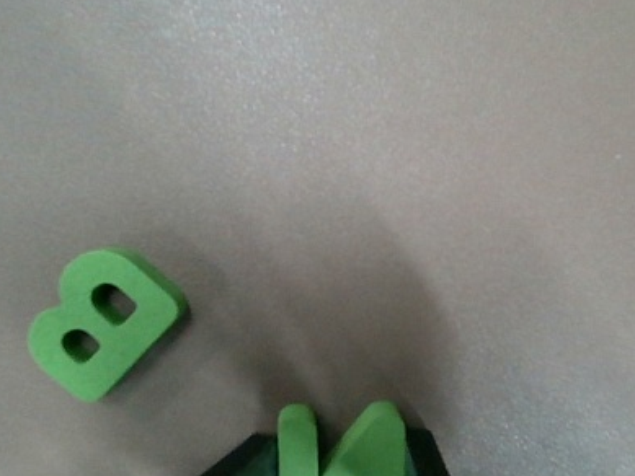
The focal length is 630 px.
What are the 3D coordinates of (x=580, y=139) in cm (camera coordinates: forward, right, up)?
(14.6, 6.3, 2.4)

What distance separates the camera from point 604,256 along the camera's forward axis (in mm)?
149

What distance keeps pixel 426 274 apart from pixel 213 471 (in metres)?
0.065

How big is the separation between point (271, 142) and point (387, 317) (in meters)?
0.049

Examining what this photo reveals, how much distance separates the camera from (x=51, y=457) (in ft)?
0.506

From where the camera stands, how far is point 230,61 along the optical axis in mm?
145

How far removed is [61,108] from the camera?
146 millimetres

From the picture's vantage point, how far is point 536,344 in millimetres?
151

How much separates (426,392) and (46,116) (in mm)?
108

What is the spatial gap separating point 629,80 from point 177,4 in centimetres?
10.6

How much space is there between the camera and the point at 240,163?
5.79 inches

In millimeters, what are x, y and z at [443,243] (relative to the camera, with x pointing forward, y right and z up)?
(149, 30, -1)

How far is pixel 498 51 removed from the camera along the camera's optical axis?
0.144 meters

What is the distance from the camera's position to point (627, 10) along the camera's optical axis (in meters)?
0.143

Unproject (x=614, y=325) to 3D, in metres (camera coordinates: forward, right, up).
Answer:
(0.151, 0.074, -0.022)

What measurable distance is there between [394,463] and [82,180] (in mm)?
96

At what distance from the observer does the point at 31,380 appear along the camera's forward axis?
5.99 inches

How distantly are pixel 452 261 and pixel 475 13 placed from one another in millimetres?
58
